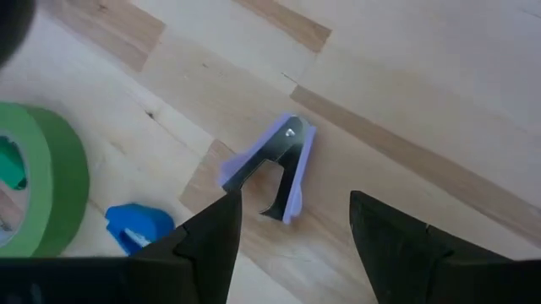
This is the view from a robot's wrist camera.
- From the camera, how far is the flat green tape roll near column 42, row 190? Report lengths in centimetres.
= 17.0
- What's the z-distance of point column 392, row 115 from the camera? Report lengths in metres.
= 0.139
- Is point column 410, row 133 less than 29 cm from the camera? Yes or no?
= yes
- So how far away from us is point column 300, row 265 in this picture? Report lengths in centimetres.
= 14.8
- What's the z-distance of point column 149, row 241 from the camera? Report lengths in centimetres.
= 16.1
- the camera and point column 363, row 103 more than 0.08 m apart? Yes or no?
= yes
